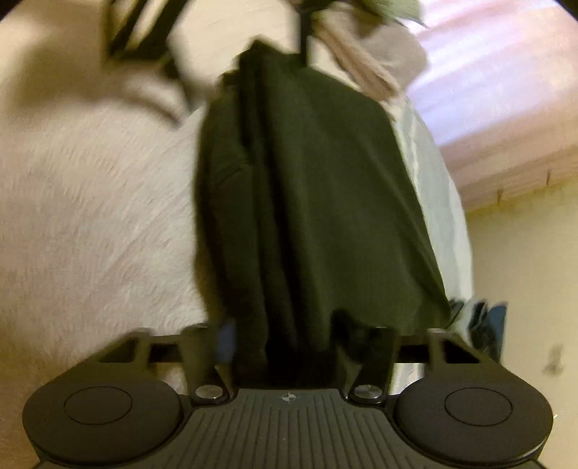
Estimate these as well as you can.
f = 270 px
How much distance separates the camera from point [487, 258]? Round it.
Around 163 cm
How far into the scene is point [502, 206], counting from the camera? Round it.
Around 160 cm
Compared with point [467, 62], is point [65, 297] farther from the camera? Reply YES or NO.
NO
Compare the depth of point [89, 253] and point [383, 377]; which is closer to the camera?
Point [383, 377]
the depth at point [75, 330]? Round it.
Around 13 cm
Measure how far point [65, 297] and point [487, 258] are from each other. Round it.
Around 224 cm
